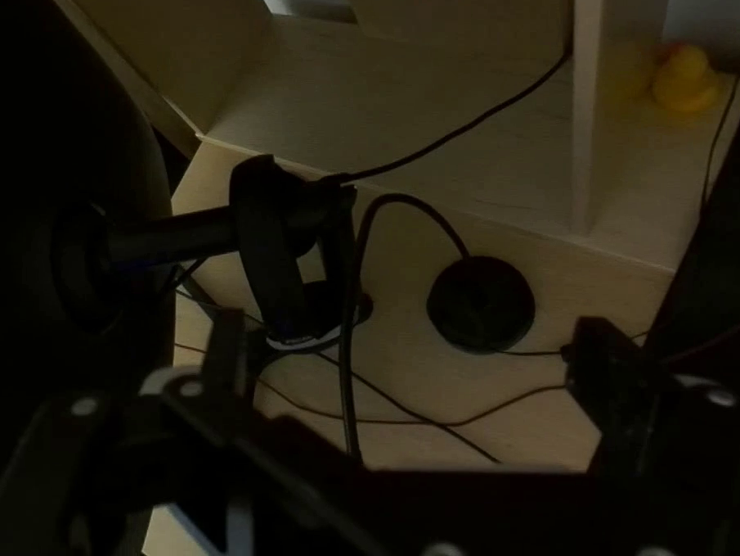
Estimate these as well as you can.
To crop the yellow duck out of the photo while keeping the black headphones, which edge should you trim from: top or bottom? -> Top.
In which direction, left or right, would the yellow duck travel across the frame if it were taken away from the middle? -> Right.
Picture a shutter sliding up over the image from the bottom. Which gets covered first: the yellow duck or the black headphones? -> The black headphones.
Which direction word would guide someone correctly about where the yellow duck is relative to the black headphones, right or left? -> Right.
A point one quarter of the way from the black gooseneck desk lamp toward the black headphones lies on which side of the black gooseneck desk lamp, right or left? -> Left.
